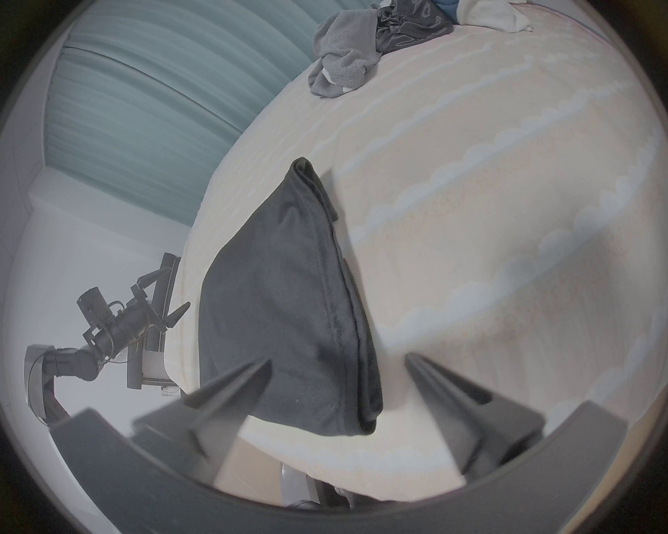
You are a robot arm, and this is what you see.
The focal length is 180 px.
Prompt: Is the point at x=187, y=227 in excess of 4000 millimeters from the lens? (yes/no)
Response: no

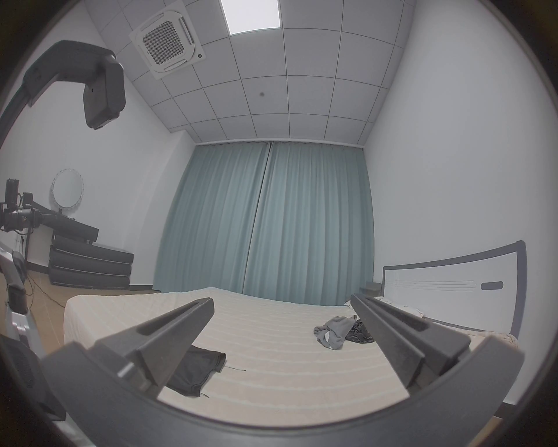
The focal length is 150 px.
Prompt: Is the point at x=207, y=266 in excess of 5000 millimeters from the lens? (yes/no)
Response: no

